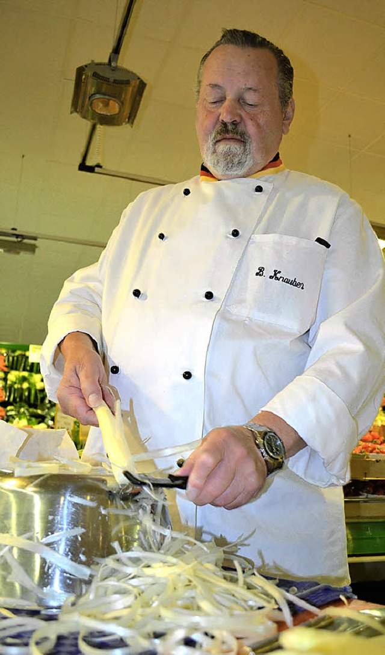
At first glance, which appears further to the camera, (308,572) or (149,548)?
(308,572)

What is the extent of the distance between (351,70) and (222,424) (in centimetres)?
391

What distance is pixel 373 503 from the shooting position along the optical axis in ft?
11.7

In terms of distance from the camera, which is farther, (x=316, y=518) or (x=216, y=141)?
(x=216, y=141)

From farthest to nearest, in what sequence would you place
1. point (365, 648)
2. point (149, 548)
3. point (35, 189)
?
point (35, 189)
point (149, 548)
point (365, 648)

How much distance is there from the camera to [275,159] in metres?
1.77

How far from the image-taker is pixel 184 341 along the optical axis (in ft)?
4.69

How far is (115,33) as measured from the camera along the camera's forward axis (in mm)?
4105

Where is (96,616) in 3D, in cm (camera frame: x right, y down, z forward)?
(-11, 33, 67)

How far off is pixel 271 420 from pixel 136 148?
502cm

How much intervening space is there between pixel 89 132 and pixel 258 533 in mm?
4858

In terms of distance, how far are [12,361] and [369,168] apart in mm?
5394

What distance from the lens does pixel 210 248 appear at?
1.59 metres

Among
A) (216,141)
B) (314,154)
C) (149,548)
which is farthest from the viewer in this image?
(314,154)

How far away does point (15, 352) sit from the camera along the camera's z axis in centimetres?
856

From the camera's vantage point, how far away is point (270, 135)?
1.70m

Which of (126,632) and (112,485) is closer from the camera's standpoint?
(126,632)

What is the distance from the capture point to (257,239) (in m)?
1.57

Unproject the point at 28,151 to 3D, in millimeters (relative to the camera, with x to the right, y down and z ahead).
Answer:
(-1652, -1776, 5902)

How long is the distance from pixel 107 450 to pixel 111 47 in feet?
13.2

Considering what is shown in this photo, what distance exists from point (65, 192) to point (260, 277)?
572cm

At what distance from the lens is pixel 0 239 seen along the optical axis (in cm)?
770

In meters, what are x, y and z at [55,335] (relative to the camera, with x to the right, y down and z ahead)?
(-0.36, 0.02, 1.54)
